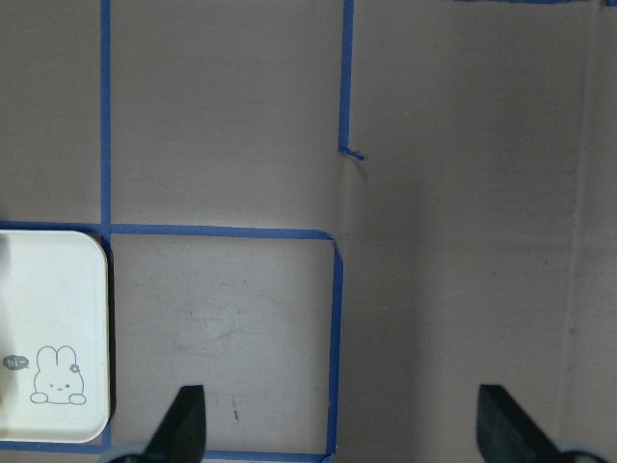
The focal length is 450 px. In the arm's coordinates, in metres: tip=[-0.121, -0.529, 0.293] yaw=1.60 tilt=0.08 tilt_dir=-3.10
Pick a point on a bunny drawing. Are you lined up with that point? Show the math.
Bunny drawing: pixel (57, 376)
Where the gripper would land: (325, 279)
Error right in the image: about -0.286 m
Error up in the image: about -0.099 m
Image right, in the arm's axes = (cos(yaw), sin(yaw)) = (cos(1.60), sin(1.60)) = (-0.029, 1.000)
Image up, in the arm's axes = (-sin(yaw), cos(yaw)) = (-1.000, -0.029)
Move = error right * image right + error up * image up = -0.286 * (-0.029, 1.000) + (-0.099) * (-1.000, -0.029) = (0.107, -0.283) m
Goal = tip + move = (-0.121, -0.529) + (0.107, -0.283) = (-0.014, -0.812) m
Length of the move = sqrt(0.107^2 + (-0.283)^2) = 0.303 m
Lined up (within 0.02 m)? 0.303 >= 0.02, so no
